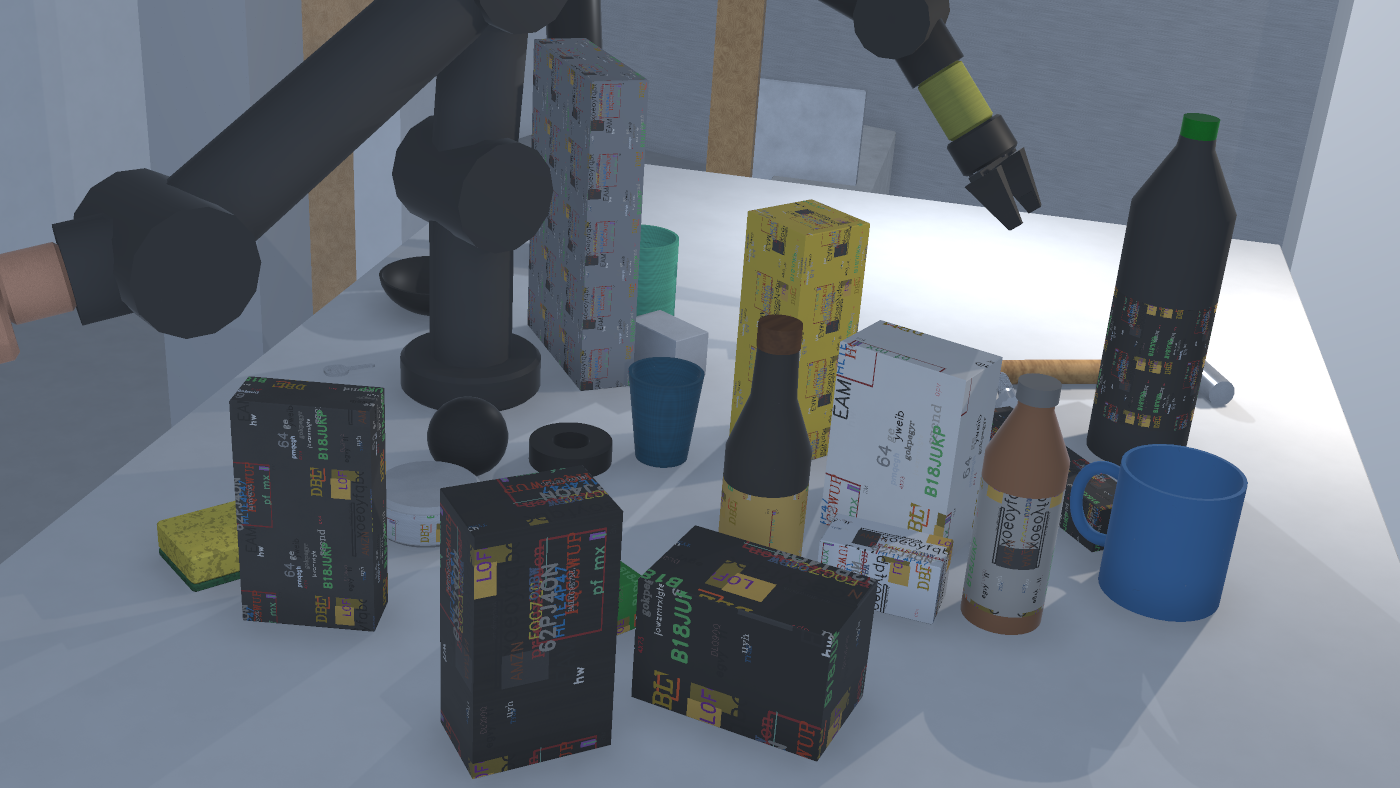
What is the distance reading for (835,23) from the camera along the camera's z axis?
4.58 meters

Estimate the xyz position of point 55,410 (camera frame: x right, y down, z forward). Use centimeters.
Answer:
(-126.6, 3.2, 308.6)

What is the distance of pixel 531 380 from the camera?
4.731 ft

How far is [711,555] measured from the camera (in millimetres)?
1035

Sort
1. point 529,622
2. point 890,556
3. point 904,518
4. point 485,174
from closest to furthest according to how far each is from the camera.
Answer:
point 529,622, point 890,556, point 904,518, point 485,174

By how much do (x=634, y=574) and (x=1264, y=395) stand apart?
0.79 metres

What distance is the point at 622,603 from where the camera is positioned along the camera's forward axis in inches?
43.22

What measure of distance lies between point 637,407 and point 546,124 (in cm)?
32.5

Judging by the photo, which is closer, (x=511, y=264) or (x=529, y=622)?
(x=529, y=622)

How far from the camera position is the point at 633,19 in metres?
4.93

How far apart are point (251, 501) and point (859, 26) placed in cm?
81.3

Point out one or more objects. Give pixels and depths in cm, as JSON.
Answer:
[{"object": "bottle", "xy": [769, 447], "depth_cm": 105.5}]

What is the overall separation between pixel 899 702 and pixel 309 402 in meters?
0.44

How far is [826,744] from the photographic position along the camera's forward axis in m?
1.00

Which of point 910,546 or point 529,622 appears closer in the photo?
point 529,622

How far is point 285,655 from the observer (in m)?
1.06

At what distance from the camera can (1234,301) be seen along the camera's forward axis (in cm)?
182.9

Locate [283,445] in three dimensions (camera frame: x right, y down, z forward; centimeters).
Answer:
(-27.4, 3.4, 103.4)
